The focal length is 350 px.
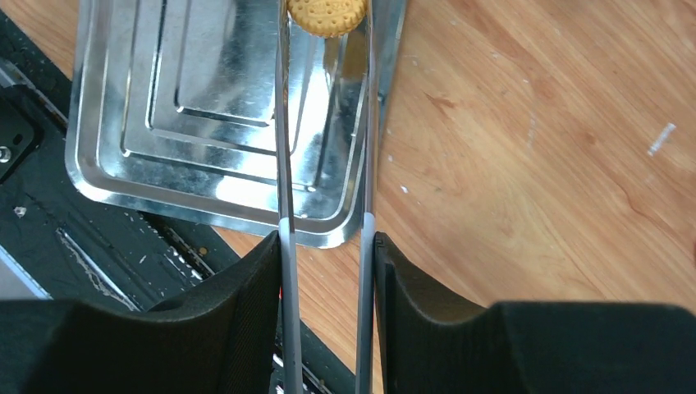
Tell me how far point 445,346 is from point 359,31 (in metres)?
0.265

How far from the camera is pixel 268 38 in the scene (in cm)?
27.8

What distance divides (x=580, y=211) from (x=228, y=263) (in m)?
0.287

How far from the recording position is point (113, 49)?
0.963ft

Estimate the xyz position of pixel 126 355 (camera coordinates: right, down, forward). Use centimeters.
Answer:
(-2.7, 1.9, 4.3)

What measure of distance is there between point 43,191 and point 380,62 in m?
0.313

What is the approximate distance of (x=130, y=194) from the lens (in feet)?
0.971

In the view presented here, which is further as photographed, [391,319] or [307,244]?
[307,244]

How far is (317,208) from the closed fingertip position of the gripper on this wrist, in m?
0.136

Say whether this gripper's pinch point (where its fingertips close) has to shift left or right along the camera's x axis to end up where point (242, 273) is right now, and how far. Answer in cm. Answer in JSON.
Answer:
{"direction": "left", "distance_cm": 2.2}

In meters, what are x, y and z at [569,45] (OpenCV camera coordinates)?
(0.163, -0.109, 0.254)

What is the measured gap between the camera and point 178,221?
31.3 centimetres

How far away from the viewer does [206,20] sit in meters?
0.283

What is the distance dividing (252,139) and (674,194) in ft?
1.048

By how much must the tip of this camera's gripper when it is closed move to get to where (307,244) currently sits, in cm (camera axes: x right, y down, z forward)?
(-2.3, 1.9, 12.8)

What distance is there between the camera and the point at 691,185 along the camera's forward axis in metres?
0.253

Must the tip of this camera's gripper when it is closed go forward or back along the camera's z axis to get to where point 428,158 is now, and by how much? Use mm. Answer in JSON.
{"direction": "forward", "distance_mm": 123}

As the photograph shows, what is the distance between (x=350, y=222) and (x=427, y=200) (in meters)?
0.062

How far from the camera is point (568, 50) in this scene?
25.5cm

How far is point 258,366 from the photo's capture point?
0.092 meters

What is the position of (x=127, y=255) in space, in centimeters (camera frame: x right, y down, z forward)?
(-19.1, 5.3, 30.9)

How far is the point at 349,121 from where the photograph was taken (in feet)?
0.905

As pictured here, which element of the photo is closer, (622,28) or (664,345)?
(664,345)

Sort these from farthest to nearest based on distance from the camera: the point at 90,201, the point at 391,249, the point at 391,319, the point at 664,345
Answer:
the point at 90,201 > the point at 391,249 > the point at 391,319 > the point at 664,345

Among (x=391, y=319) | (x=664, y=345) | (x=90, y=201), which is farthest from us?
(x=90, y=201)

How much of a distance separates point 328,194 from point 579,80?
204mm
